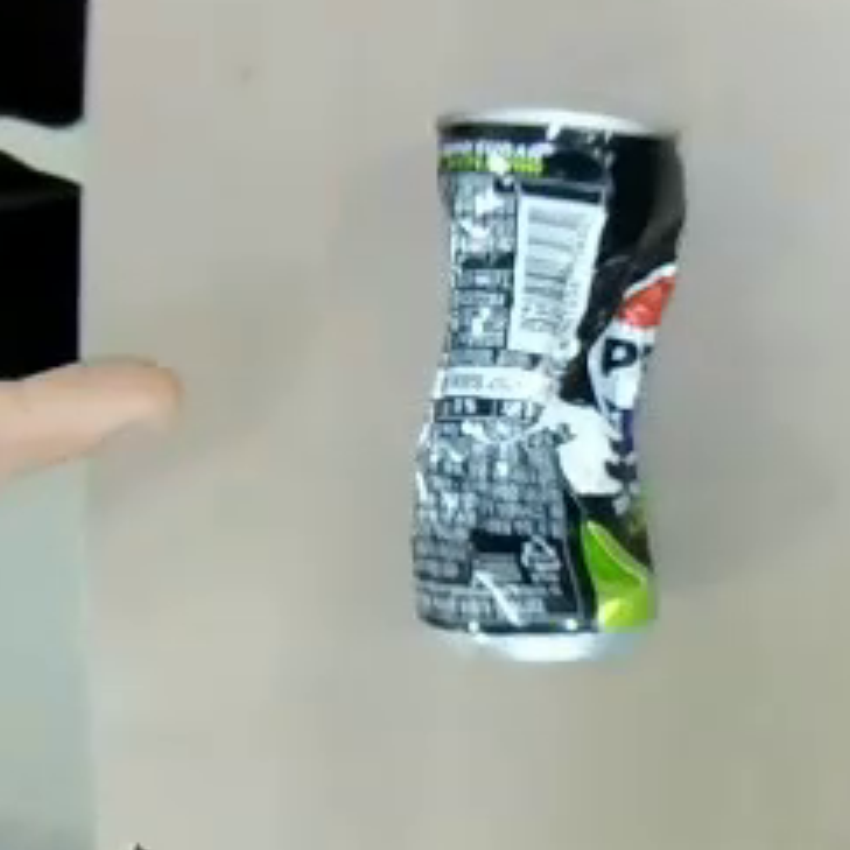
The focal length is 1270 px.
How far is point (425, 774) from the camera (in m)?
0.317
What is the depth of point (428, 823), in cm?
32.0
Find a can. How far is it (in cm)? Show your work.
Location: (564, 204)
Edges: (529, 660), (565, 111)
Size in pixels = sqrt((565 - 529)^2 + (660 - 111)^2) = 550 px
Real size ≈ 10.7 cm
Distance from the camera = focal length * real size / size in pixels = 1270 * 10.7 / 550 = 24.7 cm
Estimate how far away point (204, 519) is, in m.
0.321
